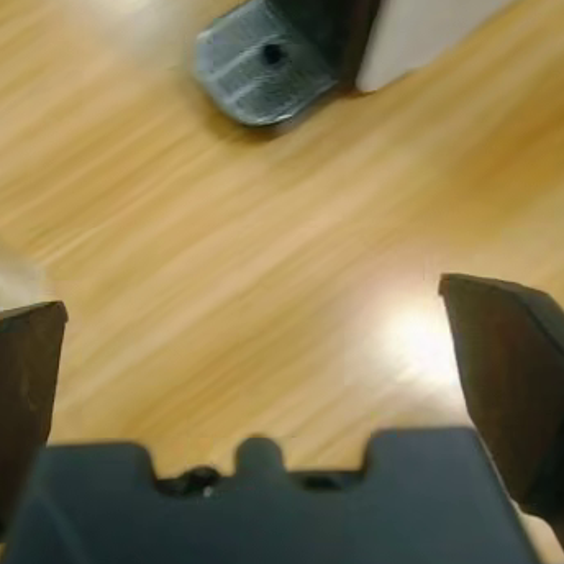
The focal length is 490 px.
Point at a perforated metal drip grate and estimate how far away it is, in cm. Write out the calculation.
Location: (259, 69)
Edge pixels: (221, 18), (294, 115)
Span in the image = √((294 − 221)² + (115 − 18)²) = 121 px
True span ≈ 8.4 cm
Distance from the camera = focal length × true span ÷ span in the image = 490 × 8.4 ÷ 121 = 34.0 cm
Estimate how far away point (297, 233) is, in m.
0.34
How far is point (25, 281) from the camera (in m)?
0.30
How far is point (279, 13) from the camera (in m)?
0.33
